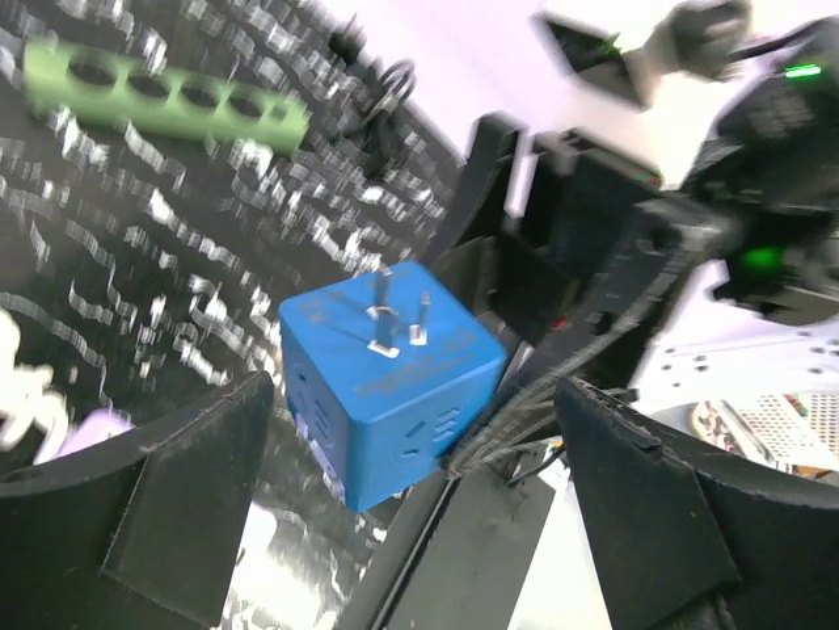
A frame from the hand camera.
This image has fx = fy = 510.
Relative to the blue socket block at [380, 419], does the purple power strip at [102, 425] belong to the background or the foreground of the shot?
the background

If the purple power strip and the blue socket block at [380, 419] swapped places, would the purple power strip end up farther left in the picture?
no

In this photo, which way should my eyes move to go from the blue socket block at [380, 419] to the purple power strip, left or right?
left

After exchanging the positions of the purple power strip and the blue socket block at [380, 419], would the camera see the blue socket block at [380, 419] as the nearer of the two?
no

